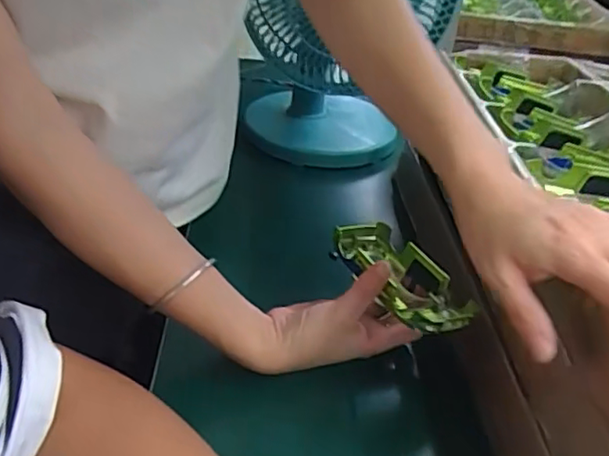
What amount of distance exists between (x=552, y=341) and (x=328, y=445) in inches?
8.86

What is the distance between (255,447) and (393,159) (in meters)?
0.383

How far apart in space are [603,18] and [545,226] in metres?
0.938

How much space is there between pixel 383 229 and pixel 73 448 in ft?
0.945

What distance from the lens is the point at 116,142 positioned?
0.446 meters

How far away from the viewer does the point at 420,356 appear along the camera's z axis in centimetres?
50.1

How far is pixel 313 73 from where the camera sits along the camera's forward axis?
30.38 inches

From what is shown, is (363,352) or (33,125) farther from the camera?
(363,352)

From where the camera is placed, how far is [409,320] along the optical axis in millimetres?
435

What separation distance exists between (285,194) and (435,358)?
321 mm

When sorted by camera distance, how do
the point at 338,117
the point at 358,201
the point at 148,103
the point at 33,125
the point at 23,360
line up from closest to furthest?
the point at 23,360
the point at 33,125
the point at 148,103
the point at 358,201
the point at 338,117

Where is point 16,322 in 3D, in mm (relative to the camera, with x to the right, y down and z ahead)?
(-157, 52, 338)

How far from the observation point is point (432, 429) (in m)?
0.482

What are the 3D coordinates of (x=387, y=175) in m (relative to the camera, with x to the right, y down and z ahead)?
(0.099, -0.063, 0.737)

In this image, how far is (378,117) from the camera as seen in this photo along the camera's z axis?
77.6cm

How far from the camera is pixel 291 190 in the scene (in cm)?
75.3

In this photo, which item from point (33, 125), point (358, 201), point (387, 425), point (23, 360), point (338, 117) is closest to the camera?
point (23, 360)

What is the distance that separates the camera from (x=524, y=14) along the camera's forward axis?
108.7 cm

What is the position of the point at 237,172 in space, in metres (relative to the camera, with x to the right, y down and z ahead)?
(-0.084, -0.070, 0.777)

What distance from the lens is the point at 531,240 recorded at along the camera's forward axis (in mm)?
320

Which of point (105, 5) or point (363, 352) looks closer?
point (105, 5)

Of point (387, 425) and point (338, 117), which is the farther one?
point (338, 117)

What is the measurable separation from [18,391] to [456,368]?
0.322 metres
